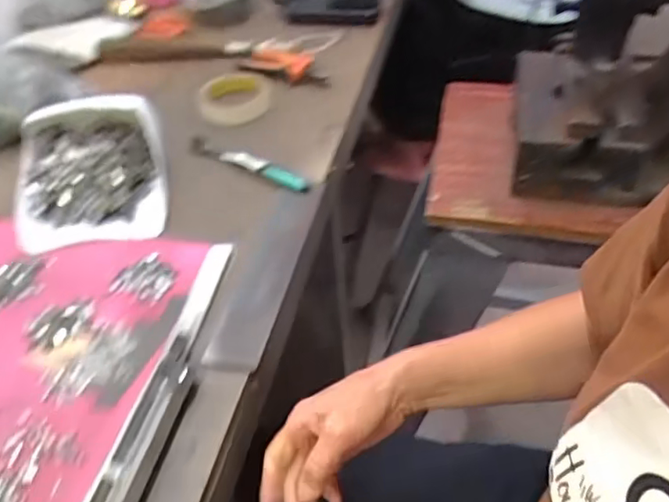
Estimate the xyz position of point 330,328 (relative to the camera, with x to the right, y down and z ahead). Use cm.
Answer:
(-0.9, 14.2, 105.6)

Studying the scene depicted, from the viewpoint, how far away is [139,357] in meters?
0.491

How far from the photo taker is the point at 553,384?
47.0 cm

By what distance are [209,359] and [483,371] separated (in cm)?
22.7

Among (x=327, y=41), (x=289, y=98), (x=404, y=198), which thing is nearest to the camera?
(x=289, y=98)

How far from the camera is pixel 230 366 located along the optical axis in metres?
0.491

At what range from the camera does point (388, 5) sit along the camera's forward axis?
980 millimetres

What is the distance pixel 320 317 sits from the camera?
1.043 m

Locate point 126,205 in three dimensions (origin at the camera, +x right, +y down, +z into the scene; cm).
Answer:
(-22.9, -5.1, 62.5)

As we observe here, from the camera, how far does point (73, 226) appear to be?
1.985ft

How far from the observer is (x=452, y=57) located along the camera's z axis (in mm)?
1226

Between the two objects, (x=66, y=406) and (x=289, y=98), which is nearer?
(x=66, y=406)

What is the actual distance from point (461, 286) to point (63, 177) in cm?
48.1

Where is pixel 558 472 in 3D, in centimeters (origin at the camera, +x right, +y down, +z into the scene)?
(12.8, 12.7, 33.6)

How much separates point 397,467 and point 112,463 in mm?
278

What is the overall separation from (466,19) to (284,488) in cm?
105.3

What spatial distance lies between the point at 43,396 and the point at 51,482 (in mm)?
76

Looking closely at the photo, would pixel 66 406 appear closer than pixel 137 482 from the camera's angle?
No

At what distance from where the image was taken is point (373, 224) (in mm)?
1567

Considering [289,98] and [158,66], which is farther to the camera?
[158,66]

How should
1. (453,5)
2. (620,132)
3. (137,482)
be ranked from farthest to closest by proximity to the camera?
1. (453,5)
2. (620,132)
3. (137,482)

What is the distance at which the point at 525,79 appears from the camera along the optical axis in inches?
28.39

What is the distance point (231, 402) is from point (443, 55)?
982 mm
